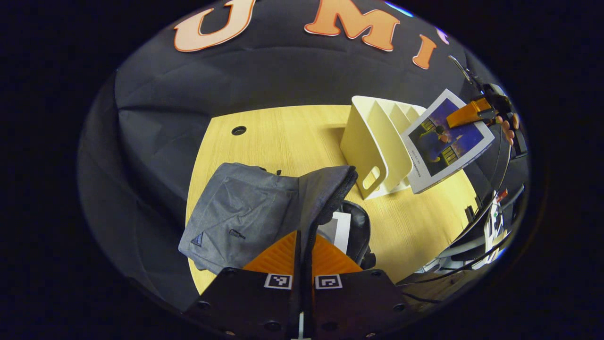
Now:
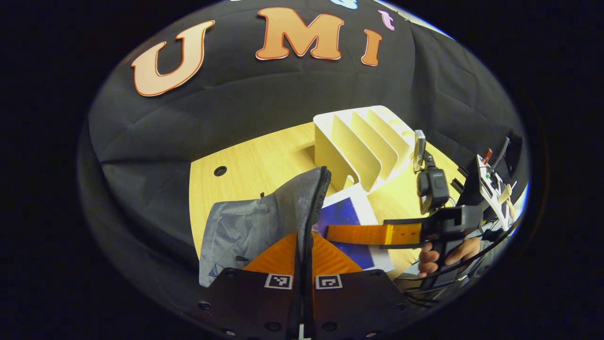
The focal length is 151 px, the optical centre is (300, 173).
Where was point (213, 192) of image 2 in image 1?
[224, 150]
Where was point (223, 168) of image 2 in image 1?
[243, 128]
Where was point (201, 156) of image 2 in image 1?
[224, 113]
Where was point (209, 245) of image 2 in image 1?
[202, 207]
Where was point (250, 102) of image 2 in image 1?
[289, 69]
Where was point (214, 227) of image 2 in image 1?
[215, 188]
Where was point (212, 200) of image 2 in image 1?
[221, 158]
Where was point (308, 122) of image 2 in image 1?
[344, 104]
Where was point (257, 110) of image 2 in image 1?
[295, 79]
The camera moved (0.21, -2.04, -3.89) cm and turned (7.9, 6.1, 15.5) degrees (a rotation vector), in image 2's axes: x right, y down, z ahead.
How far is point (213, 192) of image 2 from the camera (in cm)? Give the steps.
Match in image 1: (224, 150)
Lens distortion: too large to triangulate
Estimated depth ≈ 45.4 cm
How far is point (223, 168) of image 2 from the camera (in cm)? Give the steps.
Match in image 1: (243, 128)
Lens distortion: too large to triangulate
Estimated depth ≈ 53.2 cm
